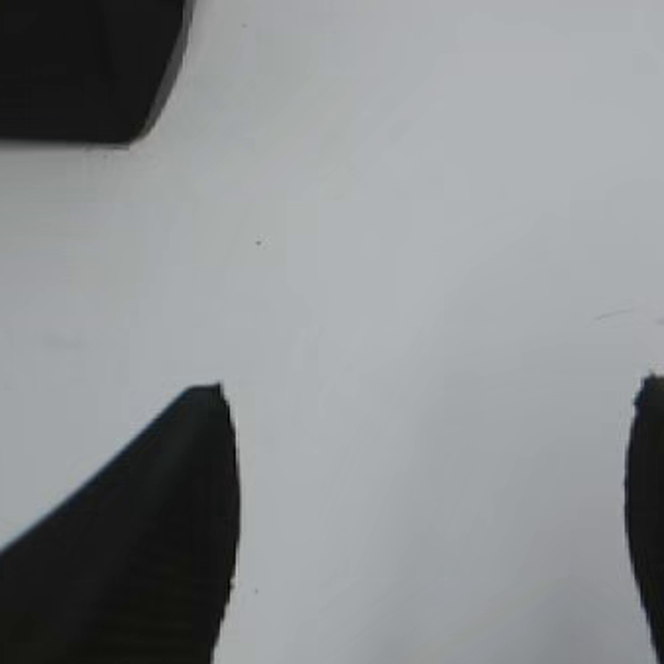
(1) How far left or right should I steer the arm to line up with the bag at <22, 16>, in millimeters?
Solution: 151mm left or so.
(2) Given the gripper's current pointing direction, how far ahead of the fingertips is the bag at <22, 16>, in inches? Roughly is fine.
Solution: Approximately 11in.
